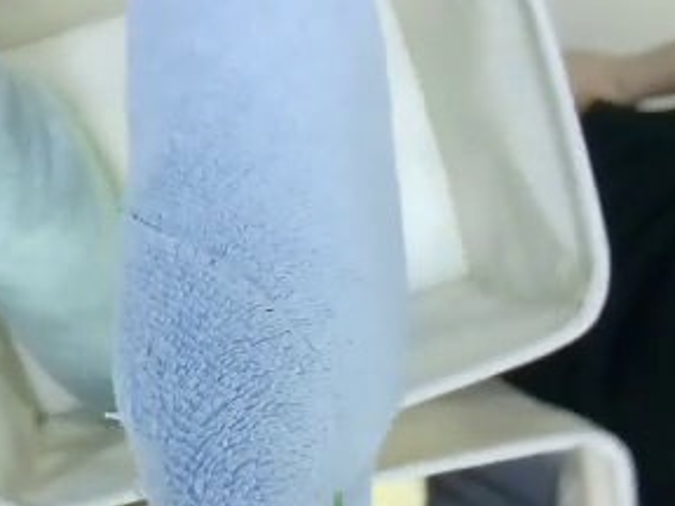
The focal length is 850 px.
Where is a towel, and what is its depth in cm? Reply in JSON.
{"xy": [249, 324], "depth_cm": 14.1}
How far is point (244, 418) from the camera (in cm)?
13.5
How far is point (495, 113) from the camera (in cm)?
38.2
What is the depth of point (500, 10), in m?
0.347
